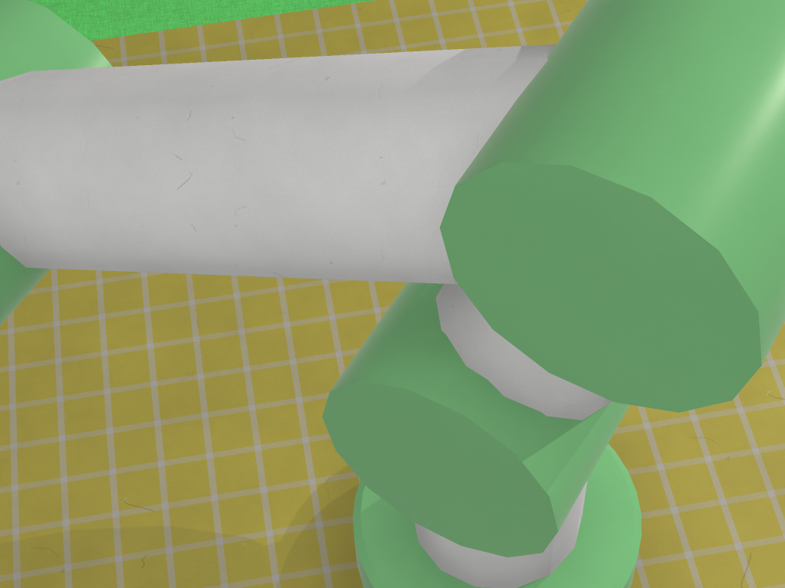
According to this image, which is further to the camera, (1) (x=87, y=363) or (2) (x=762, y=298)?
(1) (x=87, y=363)

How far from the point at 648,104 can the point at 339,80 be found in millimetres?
126

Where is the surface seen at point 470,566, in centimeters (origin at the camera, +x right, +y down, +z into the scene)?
(3.6, 12.5, 69.0)

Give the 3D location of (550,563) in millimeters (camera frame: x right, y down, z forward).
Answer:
(73, 125, 697)

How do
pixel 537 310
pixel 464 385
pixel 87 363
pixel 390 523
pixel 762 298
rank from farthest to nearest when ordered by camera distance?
pixel 87 363, pixel 390 523, pixel 464 385, pixel 537 310, pixel 762 298

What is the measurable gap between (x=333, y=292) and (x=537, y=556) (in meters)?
0.230

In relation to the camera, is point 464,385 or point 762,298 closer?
point 762,298

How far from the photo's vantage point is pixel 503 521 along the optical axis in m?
0.599

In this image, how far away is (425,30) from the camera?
0.980 metres

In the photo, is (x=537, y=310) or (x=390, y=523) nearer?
(x=537, y=310)

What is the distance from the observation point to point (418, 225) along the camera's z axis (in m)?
0.492

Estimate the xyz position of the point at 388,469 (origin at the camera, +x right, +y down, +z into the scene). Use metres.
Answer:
(-0.002, 0.072, 0.619)

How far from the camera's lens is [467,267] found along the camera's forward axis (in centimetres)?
48.0

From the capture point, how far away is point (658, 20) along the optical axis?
1.483 feet

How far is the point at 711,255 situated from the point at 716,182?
2.1 cm

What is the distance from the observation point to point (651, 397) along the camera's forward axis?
480 mm

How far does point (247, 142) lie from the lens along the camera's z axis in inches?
20.49

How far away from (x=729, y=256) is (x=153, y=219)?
8.85 inches

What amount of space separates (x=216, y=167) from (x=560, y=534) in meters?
0.260

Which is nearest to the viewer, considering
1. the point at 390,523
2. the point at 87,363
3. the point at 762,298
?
the point at 762,298

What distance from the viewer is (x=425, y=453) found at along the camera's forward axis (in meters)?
0.591

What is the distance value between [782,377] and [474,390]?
0.309 metres

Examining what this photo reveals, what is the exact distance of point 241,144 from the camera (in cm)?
52.2
